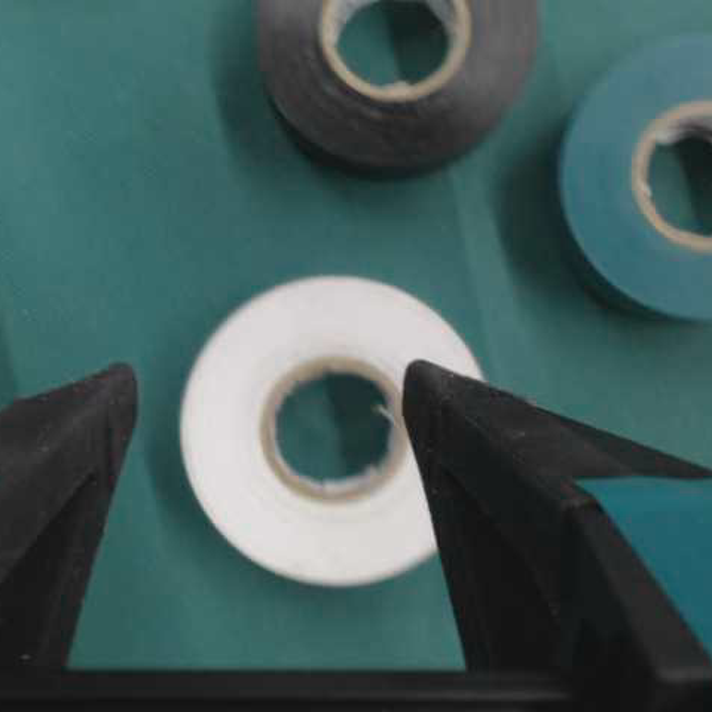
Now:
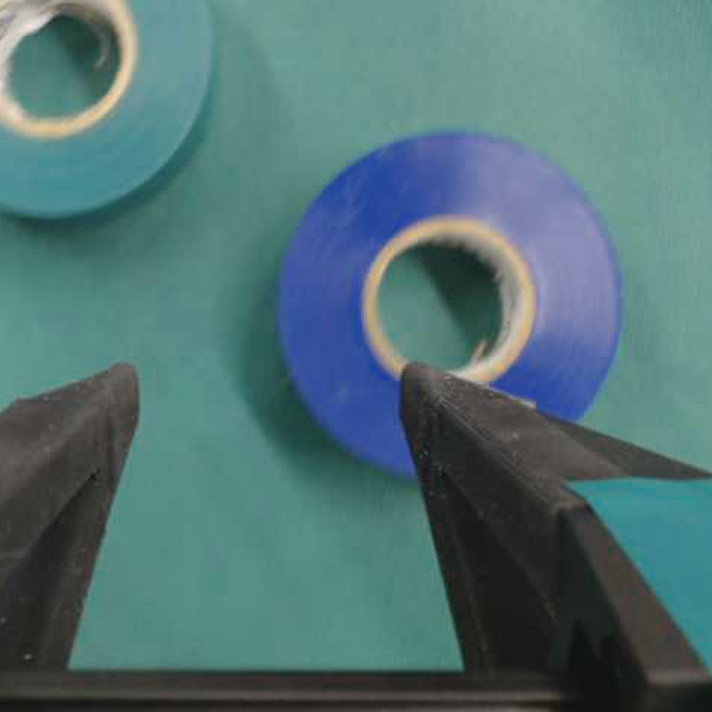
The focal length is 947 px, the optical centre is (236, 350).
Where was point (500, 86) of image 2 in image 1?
out of view
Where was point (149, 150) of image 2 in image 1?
out of view
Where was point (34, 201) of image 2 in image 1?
[655, 299]
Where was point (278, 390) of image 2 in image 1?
out of view
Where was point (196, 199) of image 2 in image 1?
out of view
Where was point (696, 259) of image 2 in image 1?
out of view
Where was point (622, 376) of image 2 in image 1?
out of view
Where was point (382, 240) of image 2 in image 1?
out of view
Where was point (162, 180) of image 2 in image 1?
out of view
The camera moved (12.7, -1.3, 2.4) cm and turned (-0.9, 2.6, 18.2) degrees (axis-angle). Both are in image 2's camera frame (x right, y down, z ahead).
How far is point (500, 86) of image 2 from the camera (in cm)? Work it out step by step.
In image 1: out of view, so can't triangulate
Estimated depth ≈ 22.5 cm
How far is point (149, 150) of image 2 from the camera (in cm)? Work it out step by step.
In image 1: out of view, so can't triangulate
Estimated depth ≈ 21.0 cm
